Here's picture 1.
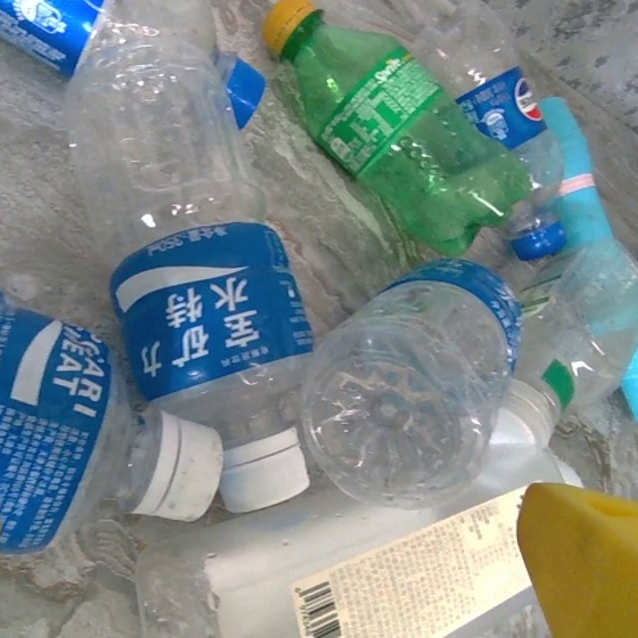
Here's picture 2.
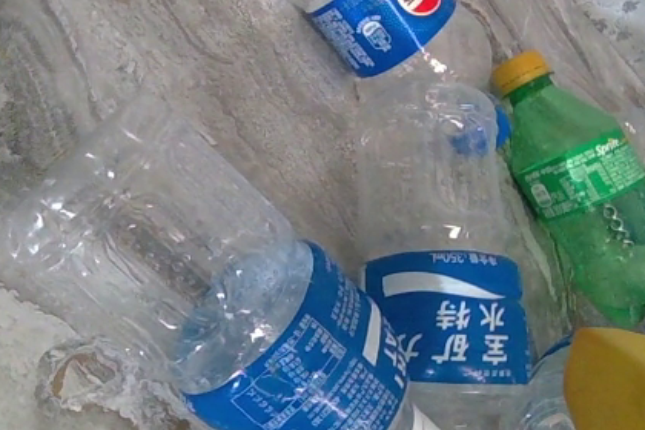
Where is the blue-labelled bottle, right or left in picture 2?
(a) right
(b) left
(b) left
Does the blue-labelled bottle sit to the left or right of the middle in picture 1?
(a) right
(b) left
(b) left
